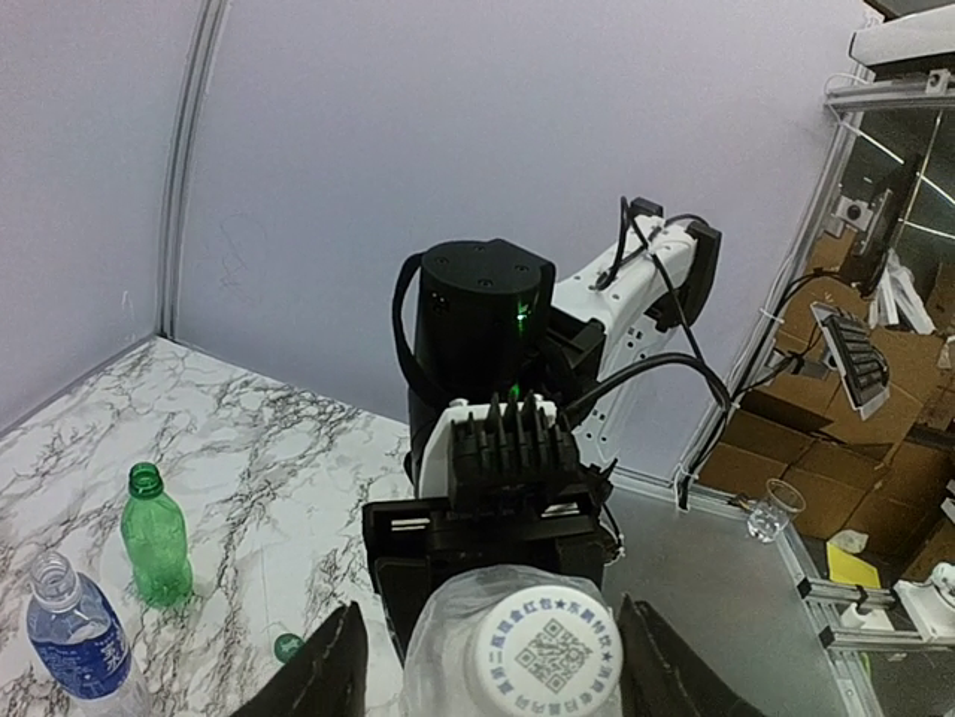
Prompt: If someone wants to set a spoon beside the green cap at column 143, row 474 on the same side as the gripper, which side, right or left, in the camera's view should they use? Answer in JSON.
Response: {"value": "right"}

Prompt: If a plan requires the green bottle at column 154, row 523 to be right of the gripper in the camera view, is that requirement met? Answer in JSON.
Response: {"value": "no"}

